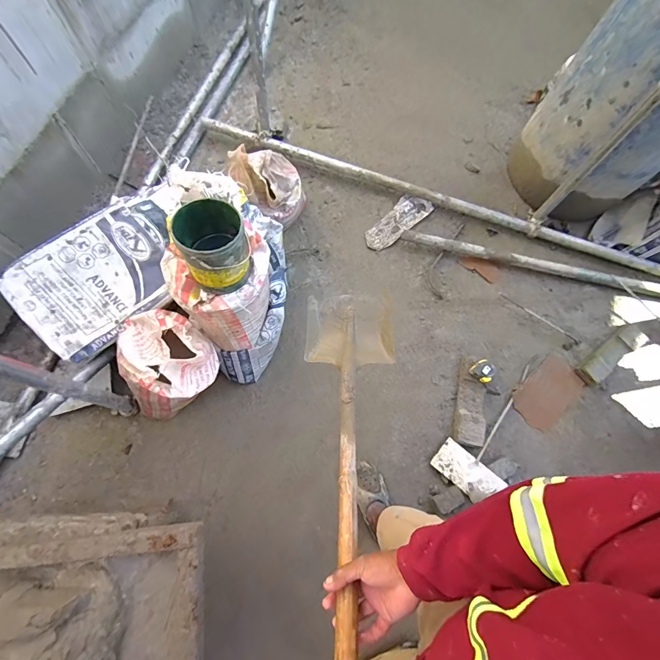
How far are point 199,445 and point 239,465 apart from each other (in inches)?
6.38

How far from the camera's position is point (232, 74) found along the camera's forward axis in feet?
6.272

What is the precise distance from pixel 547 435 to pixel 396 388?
2.018 ft

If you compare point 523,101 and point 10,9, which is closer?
point 10,9

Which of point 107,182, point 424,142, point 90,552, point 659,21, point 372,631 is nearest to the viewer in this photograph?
point 372,631

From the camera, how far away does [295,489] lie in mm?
1329

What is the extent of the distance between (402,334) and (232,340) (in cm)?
70.0

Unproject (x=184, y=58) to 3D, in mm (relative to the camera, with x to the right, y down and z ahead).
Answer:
(-735, -1373, 1851)

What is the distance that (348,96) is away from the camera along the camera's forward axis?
1926mm

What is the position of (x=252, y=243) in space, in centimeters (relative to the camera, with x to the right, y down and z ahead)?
(-21.2, -23.8, 100.0)

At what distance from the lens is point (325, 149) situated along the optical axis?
5.966 feet

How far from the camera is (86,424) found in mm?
1310

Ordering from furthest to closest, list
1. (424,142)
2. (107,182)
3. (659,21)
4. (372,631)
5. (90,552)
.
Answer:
1. (424,142)
2. (107,182)
3. (659,21)
4. (90,552)
5. (372,631)

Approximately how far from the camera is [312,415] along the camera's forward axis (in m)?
1.417

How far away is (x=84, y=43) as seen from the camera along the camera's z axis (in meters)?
1.351

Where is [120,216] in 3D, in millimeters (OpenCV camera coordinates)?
(-752, -406, 1310)

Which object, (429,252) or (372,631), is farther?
(429,252)

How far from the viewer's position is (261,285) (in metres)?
1.075

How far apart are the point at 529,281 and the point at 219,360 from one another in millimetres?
1352

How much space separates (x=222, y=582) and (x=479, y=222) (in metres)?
1.777

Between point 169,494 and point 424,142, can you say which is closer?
point 169,494

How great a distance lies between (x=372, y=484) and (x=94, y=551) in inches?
32.65

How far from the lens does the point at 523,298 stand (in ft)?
5.234
